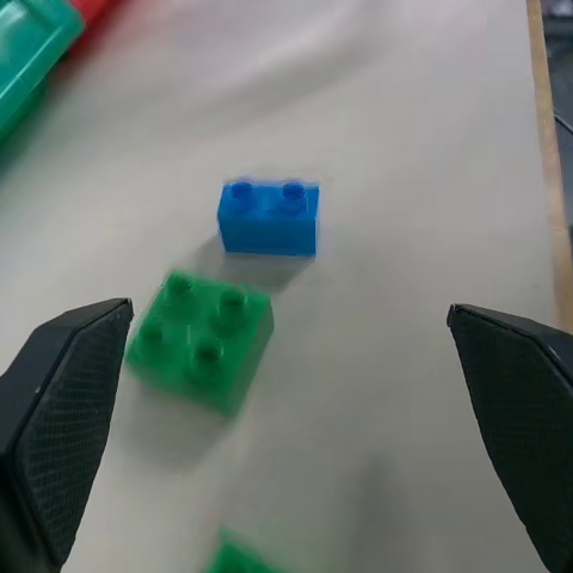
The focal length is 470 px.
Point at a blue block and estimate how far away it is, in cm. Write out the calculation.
Position in the image: (269, 217)
Edge pixels: (217, 215), (316, 219)
Size in the image = √((316 - 217)² + (219 - 215)²) = 99 px
Actual size ≈ 3.2 cm
Depth = focal length × actual size / size in the image = 470 × 3.2 / 99 = 15.2 cm
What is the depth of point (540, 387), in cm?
7.1
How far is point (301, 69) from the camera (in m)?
0.213
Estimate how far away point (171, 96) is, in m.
0.218
